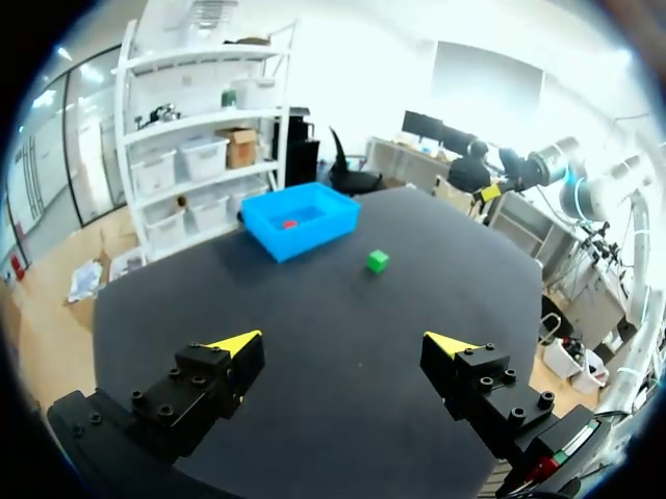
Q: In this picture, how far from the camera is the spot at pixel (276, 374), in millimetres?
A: 247 mm.
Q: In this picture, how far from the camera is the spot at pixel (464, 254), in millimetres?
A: 550 mm.
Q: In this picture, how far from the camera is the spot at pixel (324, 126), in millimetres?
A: 2118 mm.
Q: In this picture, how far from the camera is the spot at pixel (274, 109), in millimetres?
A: 1212 mm.
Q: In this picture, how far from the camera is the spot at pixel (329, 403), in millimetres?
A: 227 mm.
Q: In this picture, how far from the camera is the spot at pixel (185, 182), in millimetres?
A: 1047 mm.
